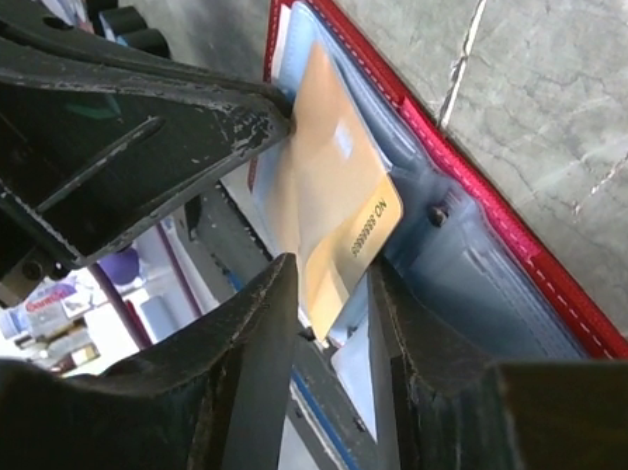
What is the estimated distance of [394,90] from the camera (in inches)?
4.79

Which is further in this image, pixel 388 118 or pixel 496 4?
pixel 388 118

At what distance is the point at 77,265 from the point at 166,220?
0.856ft

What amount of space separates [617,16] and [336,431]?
9.25 inches

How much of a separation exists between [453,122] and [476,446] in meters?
0.086

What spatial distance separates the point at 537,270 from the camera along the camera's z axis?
104mm

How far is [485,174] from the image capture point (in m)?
0.111

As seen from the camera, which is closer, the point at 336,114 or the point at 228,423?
the point at 228,423

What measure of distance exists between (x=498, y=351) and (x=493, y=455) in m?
0.092

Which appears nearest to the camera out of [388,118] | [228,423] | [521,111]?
[228,423]

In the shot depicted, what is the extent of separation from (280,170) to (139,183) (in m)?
0.044

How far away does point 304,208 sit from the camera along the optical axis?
16.8 centimetres

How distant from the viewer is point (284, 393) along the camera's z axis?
0.130 meters

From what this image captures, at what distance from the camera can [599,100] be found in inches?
3.22

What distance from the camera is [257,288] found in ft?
0.386

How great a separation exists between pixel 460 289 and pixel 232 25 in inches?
5.01

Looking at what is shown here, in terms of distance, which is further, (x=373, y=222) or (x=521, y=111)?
(x=373, y=222)

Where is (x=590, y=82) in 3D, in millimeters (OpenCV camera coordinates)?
(43, -24, 82)

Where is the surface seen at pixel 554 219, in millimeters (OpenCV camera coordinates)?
(45, -3, 100)

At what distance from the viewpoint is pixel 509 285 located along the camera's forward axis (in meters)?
0.111

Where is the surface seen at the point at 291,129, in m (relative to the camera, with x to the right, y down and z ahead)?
(-0.007, -0.031, 0.163)

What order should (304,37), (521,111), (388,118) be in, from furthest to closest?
(304,37) → (388,118) → (521,111)

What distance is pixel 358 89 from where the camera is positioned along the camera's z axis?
0.130 m
